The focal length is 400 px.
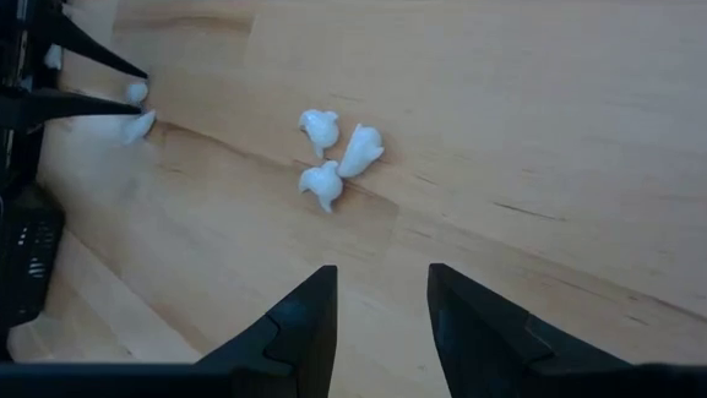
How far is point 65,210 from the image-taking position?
40.5 cm

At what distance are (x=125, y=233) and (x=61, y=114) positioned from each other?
10.1 centimetres

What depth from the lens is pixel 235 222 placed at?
0.810 feet

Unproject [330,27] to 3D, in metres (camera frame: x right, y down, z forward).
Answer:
(-0.013, -0.092, 0.215)

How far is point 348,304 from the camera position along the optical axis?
0.19 meters

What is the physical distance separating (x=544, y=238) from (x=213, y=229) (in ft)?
0.65

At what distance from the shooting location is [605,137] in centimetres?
13.7

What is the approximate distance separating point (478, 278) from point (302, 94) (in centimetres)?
13.5

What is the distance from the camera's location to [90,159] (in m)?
0.38

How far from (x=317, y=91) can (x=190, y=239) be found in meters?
0.14

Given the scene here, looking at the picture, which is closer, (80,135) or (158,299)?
(158,299)

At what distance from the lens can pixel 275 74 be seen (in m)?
0.24

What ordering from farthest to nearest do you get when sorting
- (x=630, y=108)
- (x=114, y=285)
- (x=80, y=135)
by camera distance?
(x=80, y=135), (x=114, y=285), (x=630, y=108)

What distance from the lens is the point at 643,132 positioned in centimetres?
13.1

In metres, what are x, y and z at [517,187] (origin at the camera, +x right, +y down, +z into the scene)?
(0.063, -0.004, 0.152)

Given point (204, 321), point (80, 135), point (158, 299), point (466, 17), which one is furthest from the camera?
point (80, 135)

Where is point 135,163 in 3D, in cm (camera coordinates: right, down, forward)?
(-18.0, -2.9, 32.5)

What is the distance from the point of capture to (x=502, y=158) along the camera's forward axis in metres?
0.16

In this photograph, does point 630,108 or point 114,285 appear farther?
point 114,285

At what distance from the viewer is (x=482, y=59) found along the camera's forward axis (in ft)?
0.54

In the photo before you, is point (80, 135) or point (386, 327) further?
point (80, 135)

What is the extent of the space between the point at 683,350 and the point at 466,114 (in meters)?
0.11

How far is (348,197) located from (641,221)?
11.9 cm
